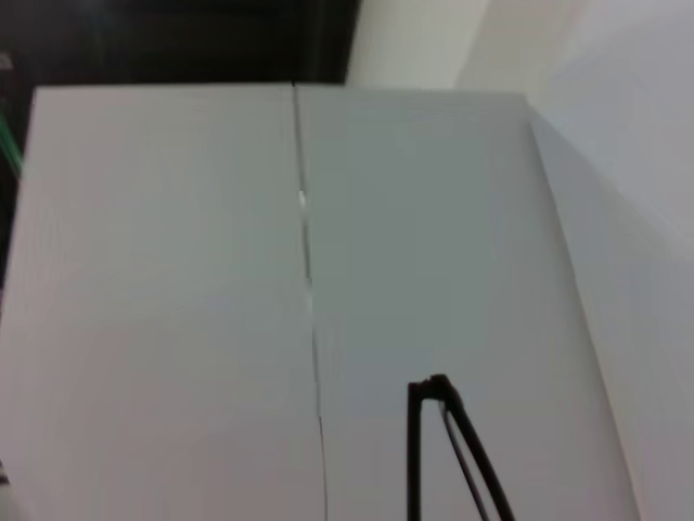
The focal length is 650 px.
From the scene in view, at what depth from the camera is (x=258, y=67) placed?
3141 millimetres

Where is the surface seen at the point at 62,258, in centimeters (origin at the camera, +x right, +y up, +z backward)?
(-38.9, 0.5, -88.4)

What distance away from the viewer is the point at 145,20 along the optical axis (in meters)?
2.933

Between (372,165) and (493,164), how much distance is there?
209mm

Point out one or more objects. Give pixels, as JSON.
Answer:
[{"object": "glasses", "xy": [413, 456]}]

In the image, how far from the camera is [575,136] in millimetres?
1027

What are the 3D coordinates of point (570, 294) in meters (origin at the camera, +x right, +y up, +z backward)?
(0.332, -0.050, -1.010)

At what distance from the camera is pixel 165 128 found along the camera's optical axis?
39.63 inches

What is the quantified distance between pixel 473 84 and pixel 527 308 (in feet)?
2.092

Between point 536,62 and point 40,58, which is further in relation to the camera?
point 40,58

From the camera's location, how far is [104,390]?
2.694ft

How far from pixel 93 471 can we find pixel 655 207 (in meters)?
0.753

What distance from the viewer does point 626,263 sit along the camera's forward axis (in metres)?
0.894

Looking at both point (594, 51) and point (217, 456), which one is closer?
point (217, 456)

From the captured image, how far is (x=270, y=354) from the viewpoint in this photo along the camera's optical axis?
878 millimetres

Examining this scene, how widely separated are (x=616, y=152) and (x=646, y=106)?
3.31 inches

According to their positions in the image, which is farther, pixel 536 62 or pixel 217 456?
pixel 536 62

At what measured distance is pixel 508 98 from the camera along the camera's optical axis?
3.851 feet
